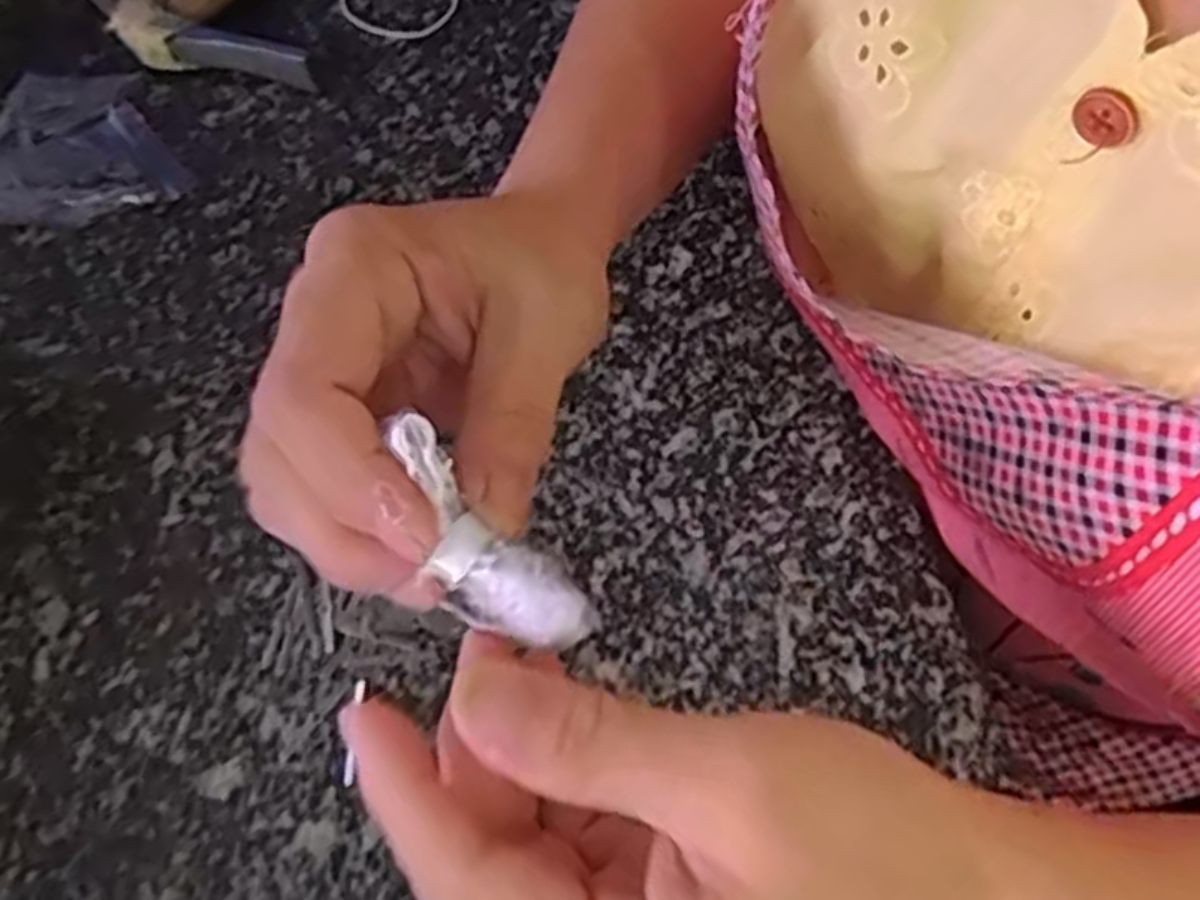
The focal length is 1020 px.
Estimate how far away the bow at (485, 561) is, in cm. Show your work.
Edges: (386, 419), (588, 638)
Real span ≈ 5.5 cm
Apparent span = sqrt((588 - 386)^2 + (638 - 419)^2) = 298 px
Distance from the camera = focal length * real span / apparent span = 1020 * 5.5 / 298 = 18.8 cm
